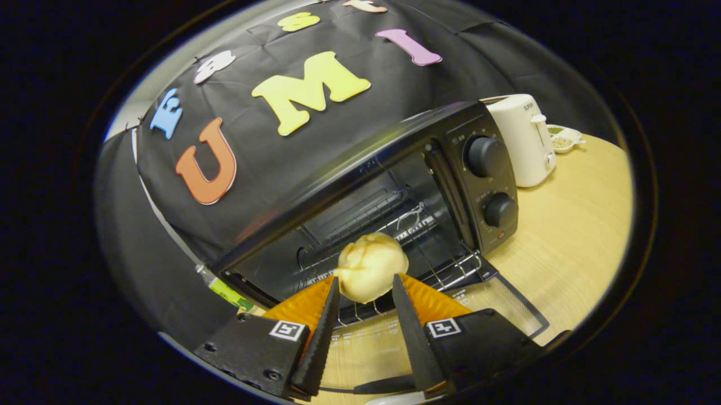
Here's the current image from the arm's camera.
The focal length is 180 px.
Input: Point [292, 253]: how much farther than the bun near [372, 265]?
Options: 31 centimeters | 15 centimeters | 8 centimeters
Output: 15 centimeters
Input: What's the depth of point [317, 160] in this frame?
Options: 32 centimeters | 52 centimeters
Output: 52 centimeters
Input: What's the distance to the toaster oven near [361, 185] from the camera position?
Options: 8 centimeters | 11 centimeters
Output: 11 centimeters
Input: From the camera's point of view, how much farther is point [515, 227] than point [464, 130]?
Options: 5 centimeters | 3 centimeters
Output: 5 centimeters
